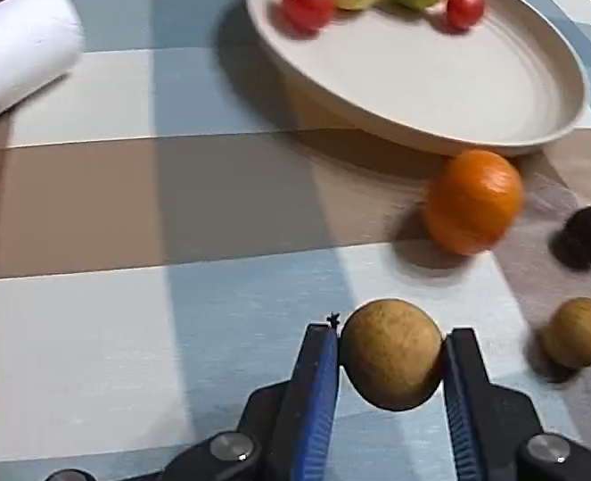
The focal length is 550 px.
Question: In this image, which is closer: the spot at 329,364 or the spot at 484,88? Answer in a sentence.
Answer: Measured from the camera, the closer of the spot at 329,364 and the spot at 484,88 is the spot at 329,364.

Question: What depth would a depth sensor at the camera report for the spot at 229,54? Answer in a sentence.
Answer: The estimated depth of the spot at 229,54 from the camera is 27 cm.

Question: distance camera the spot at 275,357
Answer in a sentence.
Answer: The spot at 275,357 appears at a camera distance of 18 cm.

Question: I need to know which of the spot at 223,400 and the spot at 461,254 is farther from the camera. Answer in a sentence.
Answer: Out of the spot at 223,400 and the spot at 461,254, the one further from the camera is the spot at 461,254.

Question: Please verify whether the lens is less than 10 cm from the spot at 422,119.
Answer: nope

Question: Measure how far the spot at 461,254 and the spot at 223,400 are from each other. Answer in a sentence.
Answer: The estimated distance from the spot at 223,400 to the spot at 461,254 is 11 cm.

